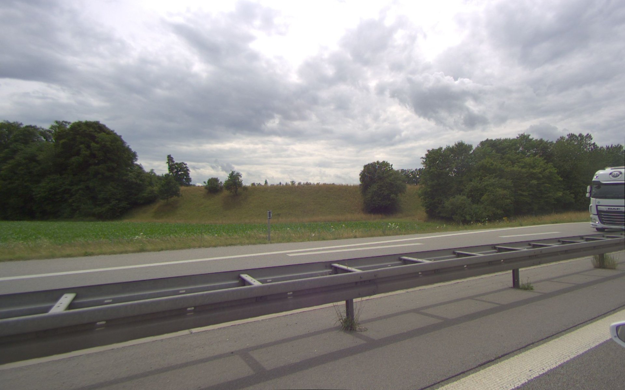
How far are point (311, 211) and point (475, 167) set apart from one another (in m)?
36.6

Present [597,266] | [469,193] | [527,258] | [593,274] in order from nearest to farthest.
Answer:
[527,258]
[593,274]
[597,266]
[469,193]

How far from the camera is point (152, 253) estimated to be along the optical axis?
972 centimetres

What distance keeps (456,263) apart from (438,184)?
203ft

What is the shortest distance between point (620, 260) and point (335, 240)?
848cm

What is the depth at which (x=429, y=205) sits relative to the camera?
65077mm

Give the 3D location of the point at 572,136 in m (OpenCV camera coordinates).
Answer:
(54.84, -12.50, 68.17)

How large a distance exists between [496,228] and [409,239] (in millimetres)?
8337

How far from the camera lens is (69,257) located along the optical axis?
29.1 ft

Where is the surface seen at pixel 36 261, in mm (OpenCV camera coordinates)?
(-7389, 1627, 8508)

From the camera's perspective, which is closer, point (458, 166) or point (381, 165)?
point (458, 166)

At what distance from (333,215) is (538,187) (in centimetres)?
3903

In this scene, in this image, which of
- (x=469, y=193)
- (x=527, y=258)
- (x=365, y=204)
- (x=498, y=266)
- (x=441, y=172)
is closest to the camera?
(x=498, y=266)

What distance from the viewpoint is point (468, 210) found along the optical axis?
179 feet

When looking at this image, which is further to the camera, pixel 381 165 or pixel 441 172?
pixel 381 165

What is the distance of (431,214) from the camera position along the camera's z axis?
64917 mm

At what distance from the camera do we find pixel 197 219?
77.9m

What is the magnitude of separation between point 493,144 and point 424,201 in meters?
20.6

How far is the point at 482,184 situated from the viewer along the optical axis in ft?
185

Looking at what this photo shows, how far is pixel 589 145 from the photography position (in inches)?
2620

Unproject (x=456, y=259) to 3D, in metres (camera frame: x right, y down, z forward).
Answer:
(2.06, 0.88, 4.68)

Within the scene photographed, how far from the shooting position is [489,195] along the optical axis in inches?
2100
